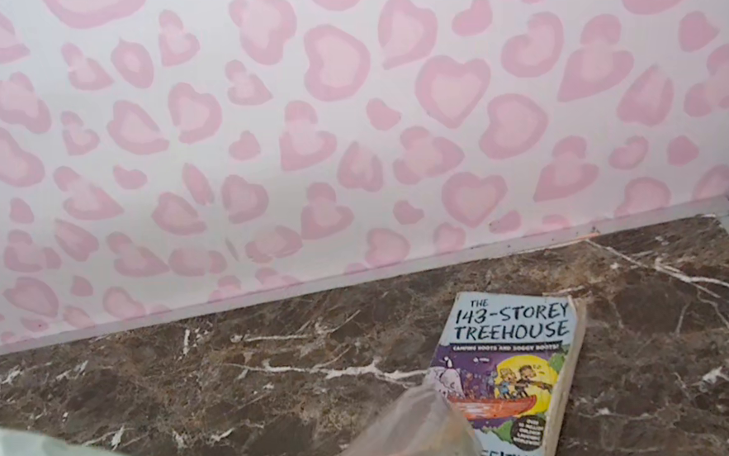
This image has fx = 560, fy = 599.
Operator: Report the point-to-point distance between the spot at pixel <295, 179> and the spot at pixel <666, 286>. [cm] No need to be exact.
Robot: Roughly 40 cm
Operator: Measure the spot at pixel <629, 85> to the spot at pixel <588, 443>, straight line. [cm] No need to be exact.
Robot: Roughly 33 cm
Operator: The spot at pixel <629, 85> closer than 30 cm to the lens? (Y/N)
Robot: N
Operator: Tell me the distance between the spot at pixel <599, 330> and the spot at pixel <728, 335>. [cm] No need to be exact.
Robot: Roughly 11 cm
Operator: What's the z-distance of the spot at pixel <588, 443> from the camera in cm? No need to be exact.
Robot: Roughly 46 cm
Operator: What's the distance from my viewpoint to the spot at pixel <666, 286> in cm? No need to be exact.
Robot: Roughly 55 cm
Operator: Estimate the distance from the camera to the spot at pixel <599, 330>. [cm] No need to be exact.
Robot: Roughly 54 cm
Operator: Which is the far one, the spot at pixel <295, 179> or the spot at pixel <728, 335>?
Robot: The spot at pixel <295, 179>
